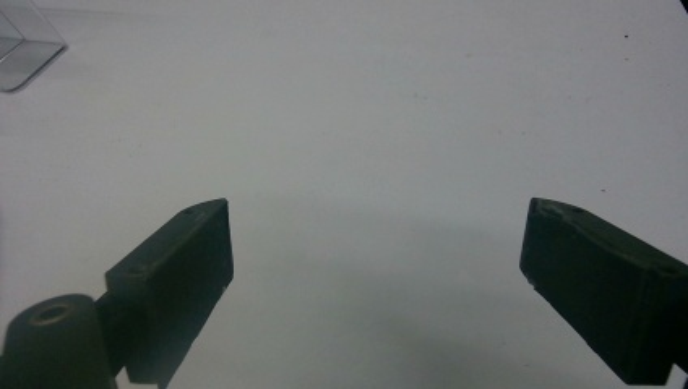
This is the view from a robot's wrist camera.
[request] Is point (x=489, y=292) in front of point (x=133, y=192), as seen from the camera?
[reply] yep
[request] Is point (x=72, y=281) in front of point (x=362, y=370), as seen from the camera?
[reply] nope
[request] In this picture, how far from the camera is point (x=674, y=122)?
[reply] roughly 18.2 cm
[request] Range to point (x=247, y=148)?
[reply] roughly 19.6 cm
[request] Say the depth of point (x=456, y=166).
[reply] roughly 17.7 cm
